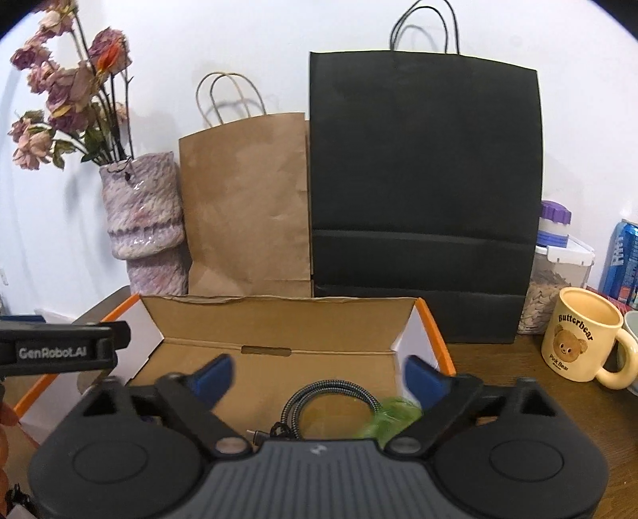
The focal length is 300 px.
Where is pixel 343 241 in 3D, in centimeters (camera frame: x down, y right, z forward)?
(-4.9, 2.5, 31.3)

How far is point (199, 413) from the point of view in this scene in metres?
0.067

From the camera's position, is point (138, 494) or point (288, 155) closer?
point (138, 494)

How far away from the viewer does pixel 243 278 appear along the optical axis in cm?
39.6

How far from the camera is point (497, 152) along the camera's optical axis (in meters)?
0.236

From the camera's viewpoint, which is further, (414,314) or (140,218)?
(140,218)

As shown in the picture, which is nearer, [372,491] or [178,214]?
[372,491]

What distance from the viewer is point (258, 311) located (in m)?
0.311

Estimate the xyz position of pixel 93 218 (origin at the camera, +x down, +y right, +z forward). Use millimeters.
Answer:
(-159, -520, 518)

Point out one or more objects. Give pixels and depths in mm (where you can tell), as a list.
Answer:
- box (278,305): 304 mm
- blurred green bottle (393,417)
- food jar (558,272): 271 mm
- black paper bag (424,191): 274 mm
- blue can (622,260)
- coiled braided cable (330,388)

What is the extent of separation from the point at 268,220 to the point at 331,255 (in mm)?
101

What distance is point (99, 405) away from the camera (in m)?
0.065

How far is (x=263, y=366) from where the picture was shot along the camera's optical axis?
0.307 meters

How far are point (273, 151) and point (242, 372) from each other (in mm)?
263

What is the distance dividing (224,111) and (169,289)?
289 millimetres

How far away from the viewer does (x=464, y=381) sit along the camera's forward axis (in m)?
0.085

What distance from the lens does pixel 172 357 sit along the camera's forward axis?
317mm

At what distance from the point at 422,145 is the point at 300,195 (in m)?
0.160
